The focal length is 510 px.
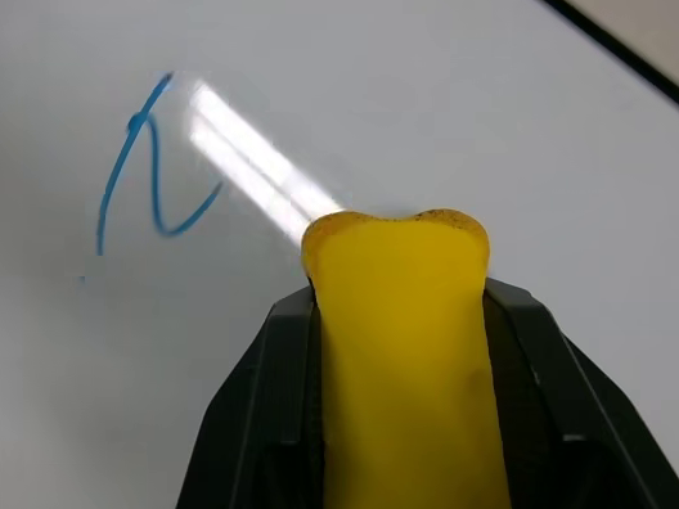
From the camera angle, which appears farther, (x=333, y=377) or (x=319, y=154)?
(x=319, y=154)

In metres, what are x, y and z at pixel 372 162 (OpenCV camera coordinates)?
(0.009, -0.024, 0.131)

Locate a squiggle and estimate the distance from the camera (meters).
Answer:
(156, 176), 0.135 meters

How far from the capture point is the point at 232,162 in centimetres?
13.5

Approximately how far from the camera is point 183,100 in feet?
0.45

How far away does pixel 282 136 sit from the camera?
135 mm

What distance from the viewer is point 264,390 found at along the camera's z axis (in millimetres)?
65

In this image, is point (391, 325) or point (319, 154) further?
point (319, 154)

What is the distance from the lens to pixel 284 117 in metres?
0.14

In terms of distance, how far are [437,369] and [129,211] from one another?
9.3cm

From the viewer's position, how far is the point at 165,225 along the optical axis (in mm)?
132

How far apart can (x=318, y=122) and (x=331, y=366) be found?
0.251ft

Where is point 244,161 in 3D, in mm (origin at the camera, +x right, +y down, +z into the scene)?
(-25, -25, 134)

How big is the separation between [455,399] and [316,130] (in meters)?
0.08

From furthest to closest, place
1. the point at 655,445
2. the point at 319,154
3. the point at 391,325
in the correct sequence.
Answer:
the point at 319,154 > the point at 391,325 > the point at 655,445

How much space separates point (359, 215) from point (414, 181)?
3.9cm

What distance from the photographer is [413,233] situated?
92mm

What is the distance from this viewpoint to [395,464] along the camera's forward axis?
0.07m
